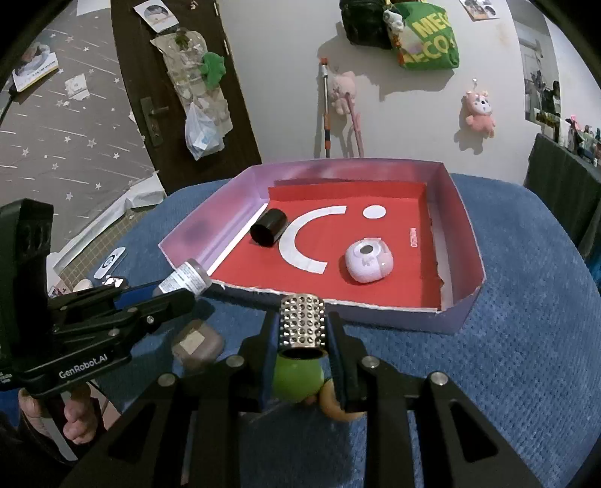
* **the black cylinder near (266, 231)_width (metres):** 0.035
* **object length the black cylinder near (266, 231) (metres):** 0.054
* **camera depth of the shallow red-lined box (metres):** 0.192
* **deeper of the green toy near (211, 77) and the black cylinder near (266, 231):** green toy
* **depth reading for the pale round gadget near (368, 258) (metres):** 0.209
